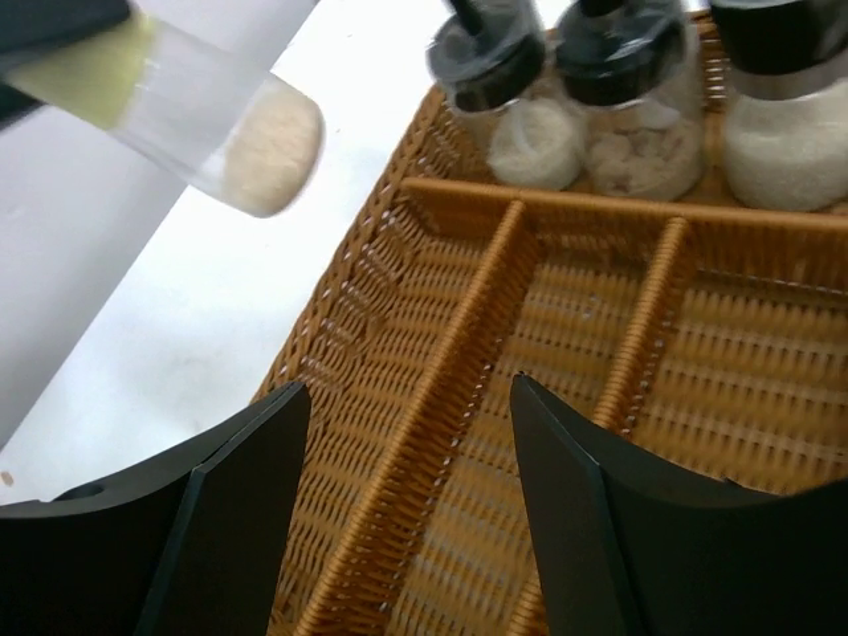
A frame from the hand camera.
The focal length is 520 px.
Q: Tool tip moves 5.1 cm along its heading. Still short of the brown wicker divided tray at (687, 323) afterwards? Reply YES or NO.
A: YES.
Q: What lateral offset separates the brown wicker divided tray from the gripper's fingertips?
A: 13.7 cm right.
